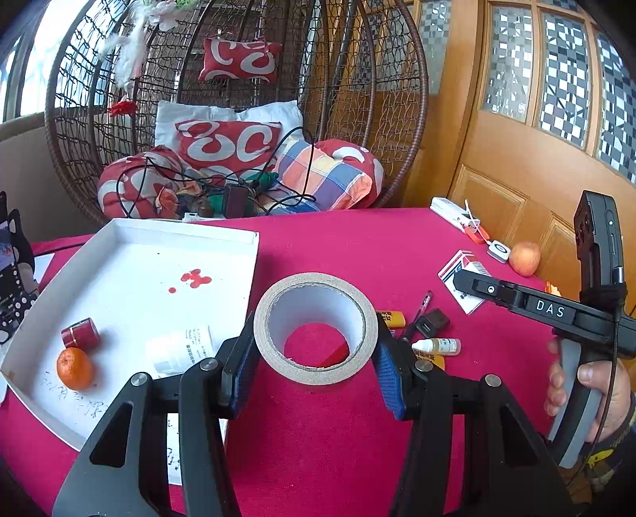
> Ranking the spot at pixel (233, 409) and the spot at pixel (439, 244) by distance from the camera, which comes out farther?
the spot at pixel (439, 244)
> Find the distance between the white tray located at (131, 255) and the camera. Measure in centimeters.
approx. 29.2 cm
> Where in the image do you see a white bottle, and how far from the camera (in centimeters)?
(181, 348), 16.9 cm
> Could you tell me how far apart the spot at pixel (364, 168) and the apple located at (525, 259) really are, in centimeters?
approx. 44.2 cm
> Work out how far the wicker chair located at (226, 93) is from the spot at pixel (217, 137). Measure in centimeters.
approx. 29.6 cm
